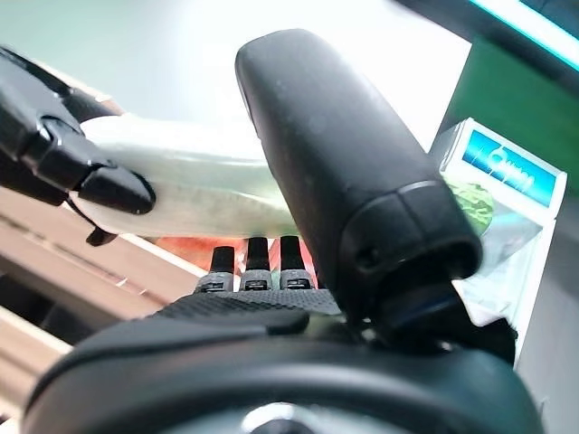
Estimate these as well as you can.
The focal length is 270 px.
The image puts the cabbage located at (x=190, y=184) at a depth of 16.0 cm.
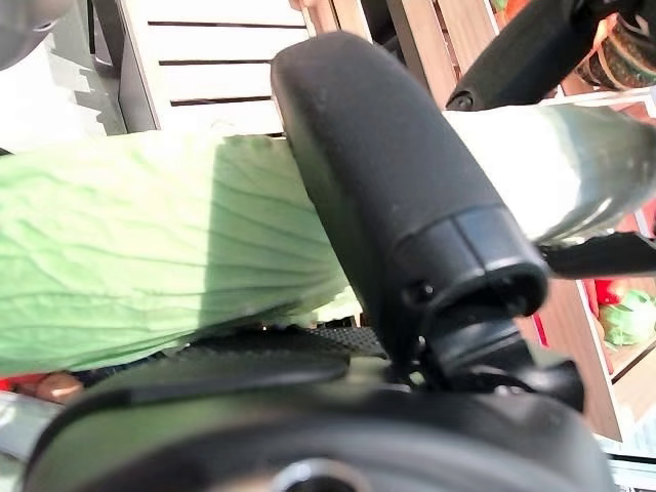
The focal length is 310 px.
The image puts pixel (x=539, y=25) at a depth of 13.3 cm.
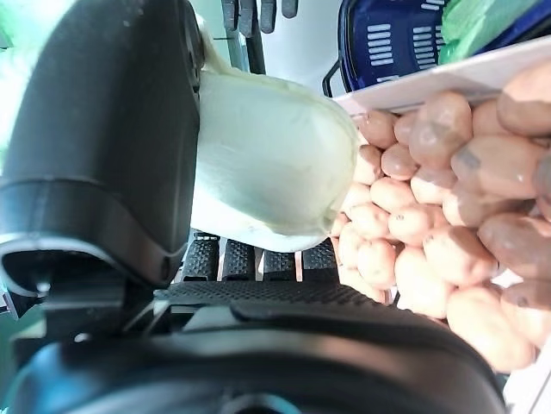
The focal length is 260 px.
The image puts pixel (x=114, y=331) at a depth of 4.5 cm.
